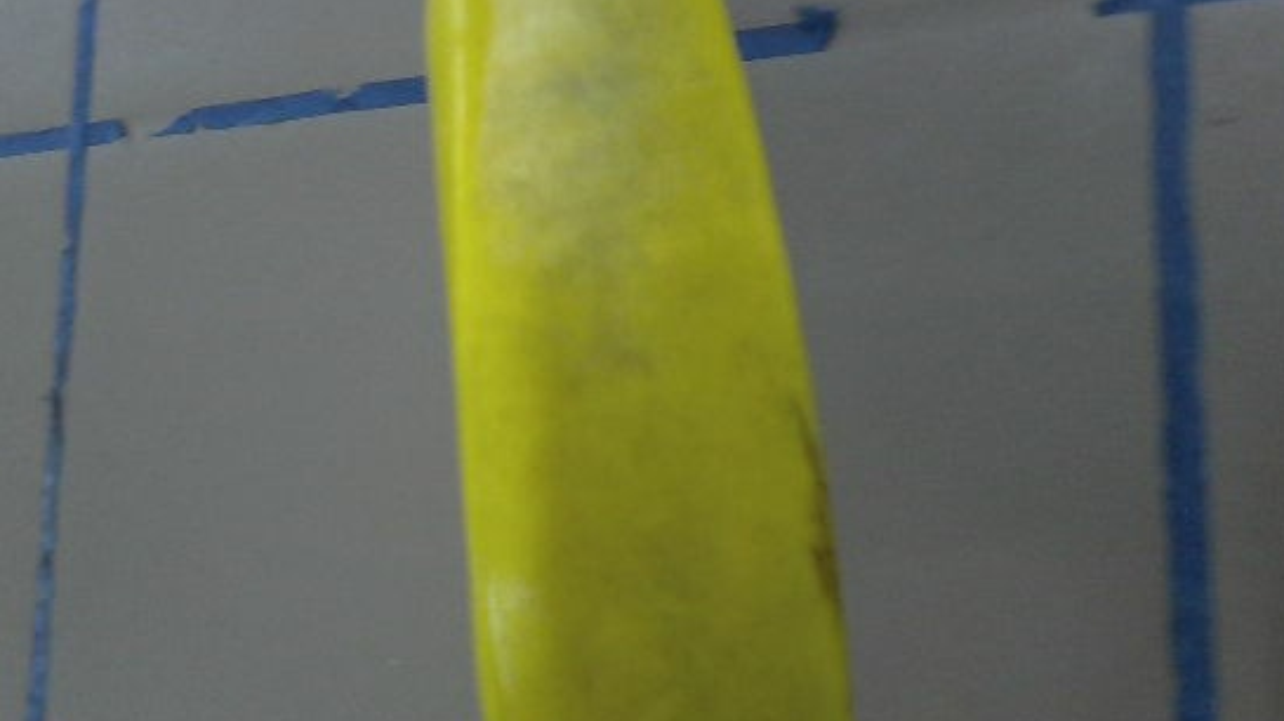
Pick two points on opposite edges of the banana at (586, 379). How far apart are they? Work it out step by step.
Actual span ≈ 3.9 cm
Opposite edges: (459, 391), (803, 360)
Span in pixels = √((803 - 459)² + (391 - 360)²) = 345 px
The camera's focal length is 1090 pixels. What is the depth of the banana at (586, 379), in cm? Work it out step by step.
Depth = focal length · actual span / span in pixels = 1090 · 3.9 / 345 = 12.3 cm
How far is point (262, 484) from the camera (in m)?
0.40
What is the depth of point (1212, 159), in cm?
28.3
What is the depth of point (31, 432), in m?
0.45
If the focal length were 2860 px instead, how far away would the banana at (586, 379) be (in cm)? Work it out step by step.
Depth = focal length · actual span / span in pixels = 2860 · 3.9 / 345 = 32.3 cm
